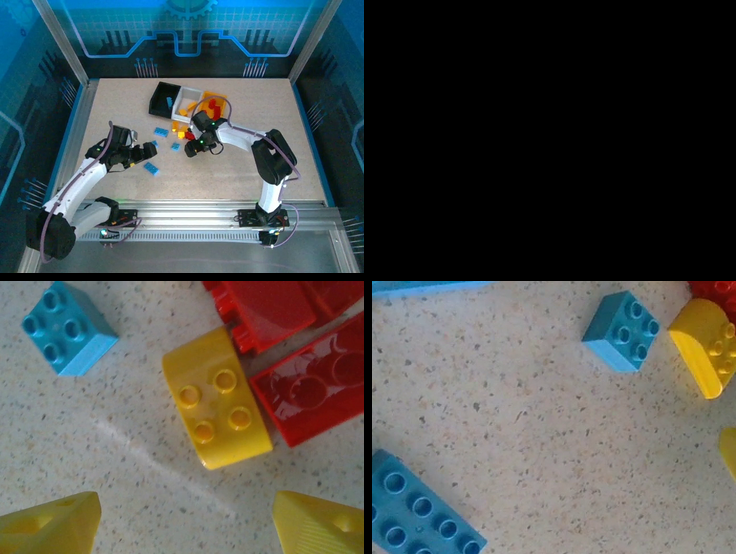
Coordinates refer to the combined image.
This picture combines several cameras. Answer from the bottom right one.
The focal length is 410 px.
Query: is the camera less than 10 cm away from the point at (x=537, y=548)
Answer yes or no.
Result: No
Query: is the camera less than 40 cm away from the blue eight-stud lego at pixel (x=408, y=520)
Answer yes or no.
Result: Yes
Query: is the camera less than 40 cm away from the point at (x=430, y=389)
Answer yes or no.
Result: Yes
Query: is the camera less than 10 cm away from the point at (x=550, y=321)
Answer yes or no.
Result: No
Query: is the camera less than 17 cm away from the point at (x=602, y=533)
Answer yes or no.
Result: No
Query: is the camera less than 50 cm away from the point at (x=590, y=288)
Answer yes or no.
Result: Yes
